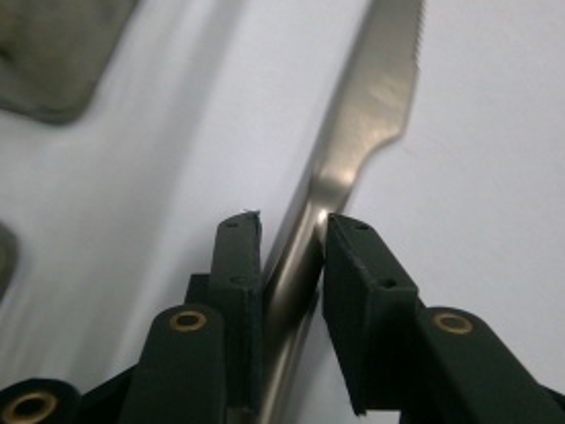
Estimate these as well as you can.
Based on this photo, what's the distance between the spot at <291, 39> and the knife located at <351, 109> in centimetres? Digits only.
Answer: 3
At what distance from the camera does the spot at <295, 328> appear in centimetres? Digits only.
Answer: 10
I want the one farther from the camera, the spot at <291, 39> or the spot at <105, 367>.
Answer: spot at <291, 39>
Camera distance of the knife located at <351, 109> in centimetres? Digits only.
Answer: 13
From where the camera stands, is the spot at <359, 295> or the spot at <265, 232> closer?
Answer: spot at <359, 295>
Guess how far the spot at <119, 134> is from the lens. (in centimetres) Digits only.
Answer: 12
